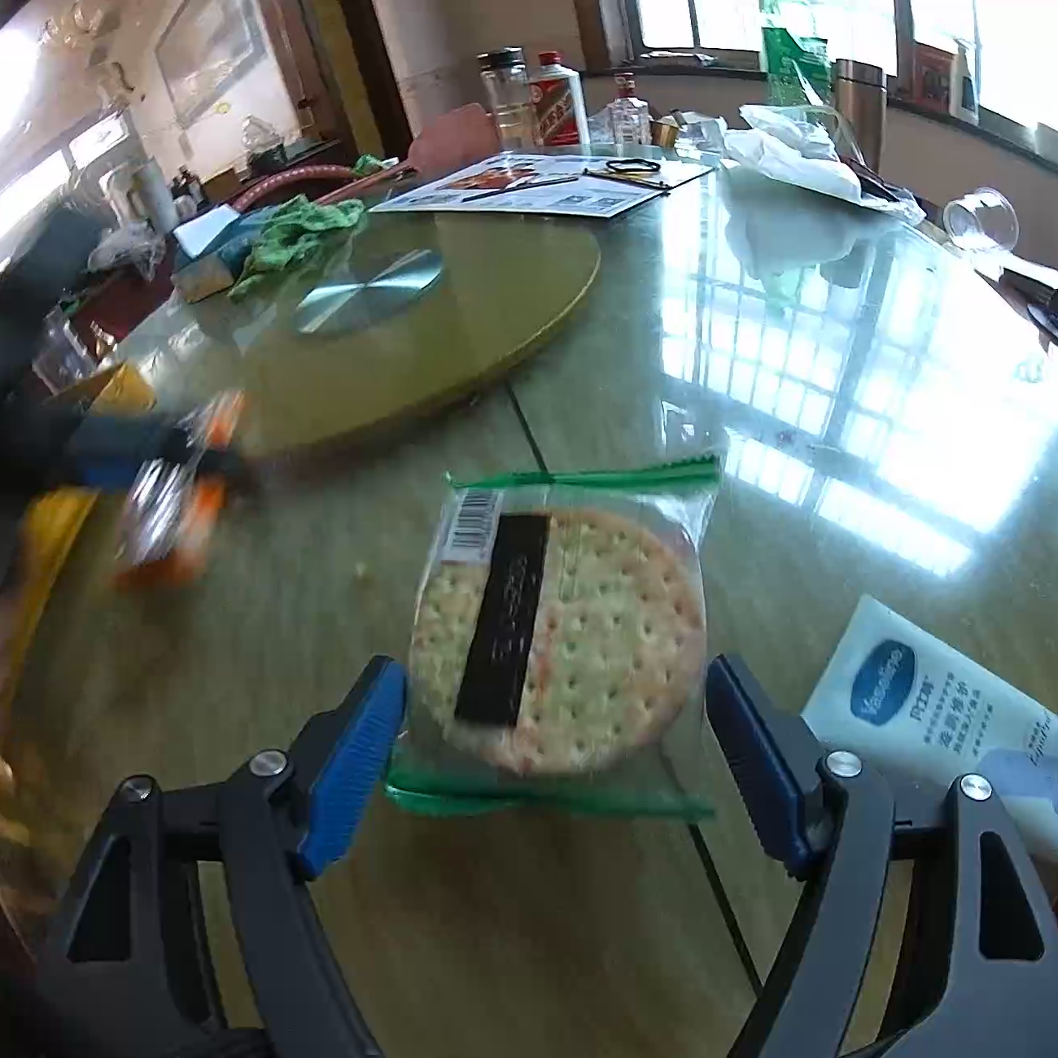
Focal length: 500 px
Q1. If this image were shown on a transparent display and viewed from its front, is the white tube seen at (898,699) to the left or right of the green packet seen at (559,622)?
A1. right

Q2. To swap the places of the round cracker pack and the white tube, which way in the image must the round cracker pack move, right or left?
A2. right

